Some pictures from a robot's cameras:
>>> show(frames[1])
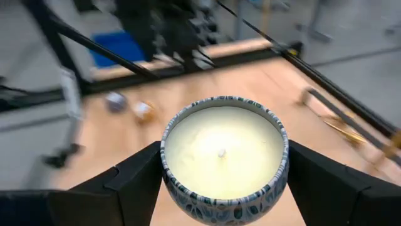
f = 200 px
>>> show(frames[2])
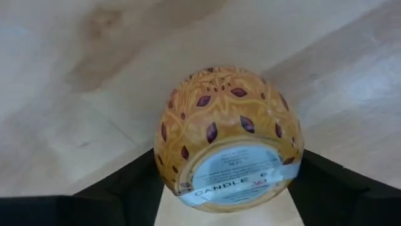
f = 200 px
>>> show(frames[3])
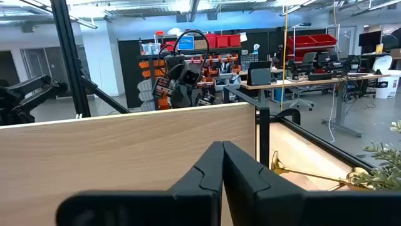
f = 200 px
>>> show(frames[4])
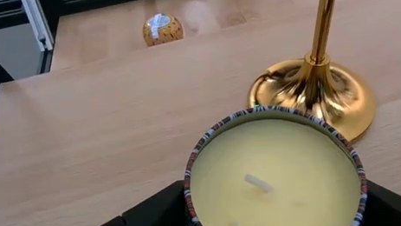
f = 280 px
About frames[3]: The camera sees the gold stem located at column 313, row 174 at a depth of 44 cm.
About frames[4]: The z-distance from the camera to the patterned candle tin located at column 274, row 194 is 10 cm.
